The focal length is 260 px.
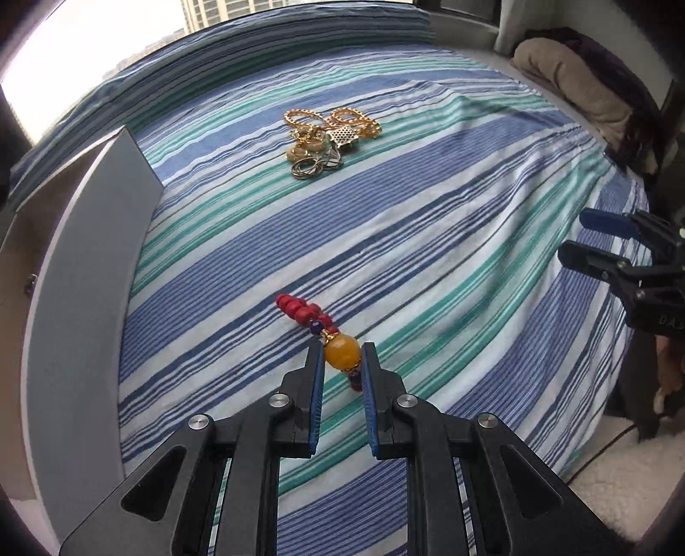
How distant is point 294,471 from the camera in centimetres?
13.6

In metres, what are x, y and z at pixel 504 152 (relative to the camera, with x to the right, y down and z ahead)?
(0.215, -0.172, 0.264)

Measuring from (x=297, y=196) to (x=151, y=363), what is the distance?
0.640ft

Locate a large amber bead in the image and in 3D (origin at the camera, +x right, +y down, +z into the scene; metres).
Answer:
(341, 352), at (0.001, 0.033, 0.123)

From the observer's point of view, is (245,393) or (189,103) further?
(189,103)

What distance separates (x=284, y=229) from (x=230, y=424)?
0.570ft

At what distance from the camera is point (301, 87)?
0.343 m

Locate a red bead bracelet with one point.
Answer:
(306, 311)

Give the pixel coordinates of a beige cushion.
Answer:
[574,81]

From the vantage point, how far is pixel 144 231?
218mm

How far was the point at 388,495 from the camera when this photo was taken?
12.7 centimetres

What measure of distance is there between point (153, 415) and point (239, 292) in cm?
12.6

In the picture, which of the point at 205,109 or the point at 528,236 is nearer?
the point at 528,236

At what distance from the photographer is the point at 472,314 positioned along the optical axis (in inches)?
6.99

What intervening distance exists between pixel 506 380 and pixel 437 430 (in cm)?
13.5

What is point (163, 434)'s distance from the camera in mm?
141

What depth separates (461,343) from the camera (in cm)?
16.9

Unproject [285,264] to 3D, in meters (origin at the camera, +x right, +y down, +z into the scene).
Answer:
(-0.042, -0.015, 0.201)

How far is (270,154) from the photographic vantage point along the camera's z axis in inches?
10.31

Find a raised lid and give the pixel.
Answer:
(81, 265)

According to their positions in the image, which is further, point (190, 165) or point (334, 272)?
point (190, 165)
